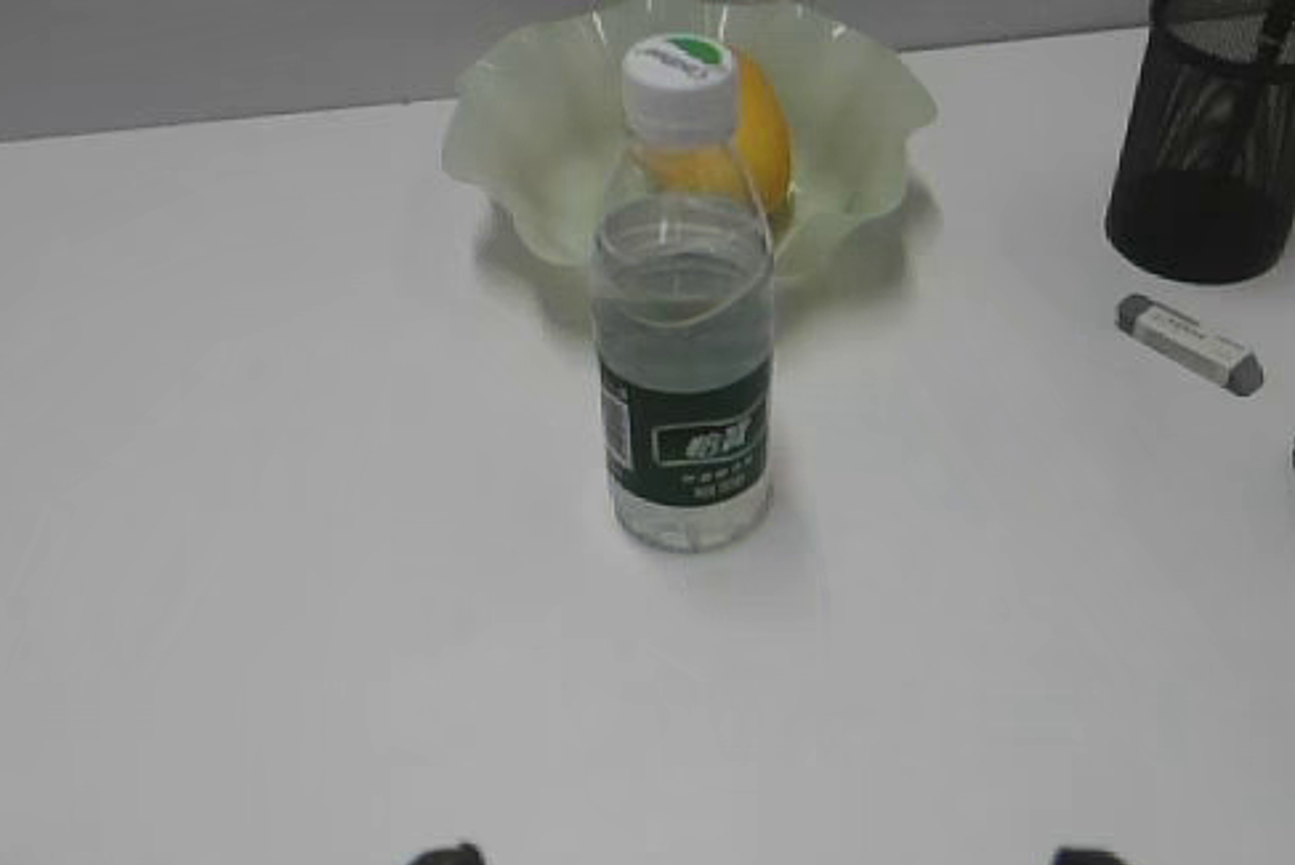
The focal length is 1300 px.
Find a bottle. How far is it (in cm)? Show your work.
Position in the image: (682, 264)
Edge pixels: (591, 292), (772, 292)
Span in the image = 772 - 591 = 181 px
Physical span ≈ 5.5 cm
Depth = focal length · physical span / span in the image = 1300 · 5.5 / 181 = 39.5 cm
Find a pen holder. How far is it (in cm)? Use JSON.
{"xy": [1243, 78], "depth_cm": 49.9}
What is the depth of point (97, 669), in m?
0.437
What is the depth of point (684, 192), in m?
0.377
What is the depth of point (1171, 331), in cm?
53.1
